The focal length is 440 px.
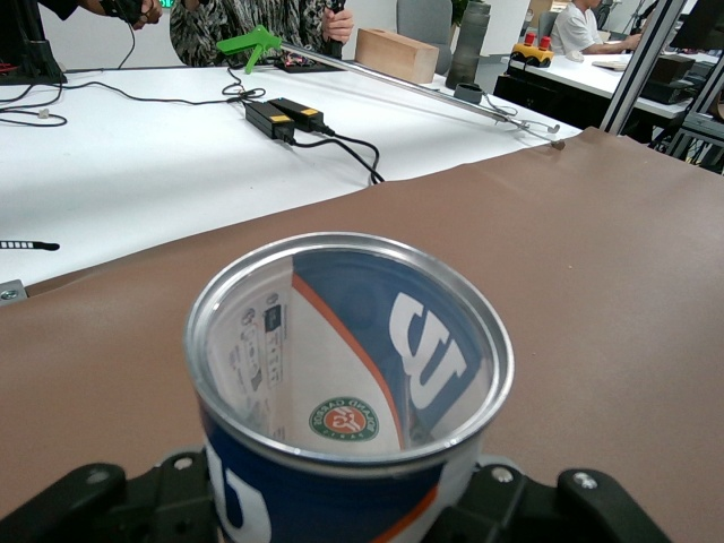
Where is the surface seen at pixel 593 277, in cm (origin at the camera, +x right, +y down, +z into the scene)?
(26.8, 0.2, 51.3)

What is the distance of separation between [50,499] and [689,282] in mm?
644

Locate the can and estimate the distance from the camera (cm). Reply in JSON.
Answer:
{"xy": [351, 375], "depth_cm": 16.7}

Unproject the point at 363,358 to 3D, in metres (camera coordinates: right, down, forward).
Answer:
(-0.001, 0.031, 0.164)

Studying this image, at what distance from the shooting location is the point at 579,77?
153.7 cm

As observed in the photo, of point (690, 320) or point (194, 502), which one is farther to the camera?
point (690, 320)

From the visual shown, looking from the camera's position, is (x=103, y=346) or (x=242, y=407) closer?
(x=242, y=407)

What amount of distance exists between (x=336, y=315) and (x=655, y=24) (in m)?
1.019

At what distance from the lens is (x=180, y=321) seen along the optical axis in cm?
36.7

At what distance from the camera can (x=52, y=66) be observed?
2.698 ft

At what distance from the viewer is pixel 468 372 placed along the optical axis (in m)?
0.134

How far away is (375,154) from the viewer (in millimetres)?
739

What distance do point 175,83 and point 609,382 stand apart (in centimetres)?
95.3

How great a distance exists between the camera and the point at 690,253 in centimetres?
59.5

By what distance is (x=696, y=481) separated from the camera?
0.316 m

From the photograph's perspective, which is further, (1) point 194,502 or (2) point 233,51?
(2) point 233,51

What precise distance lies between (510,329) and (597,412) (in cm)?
10.2

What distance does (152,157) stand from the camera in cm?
62.6
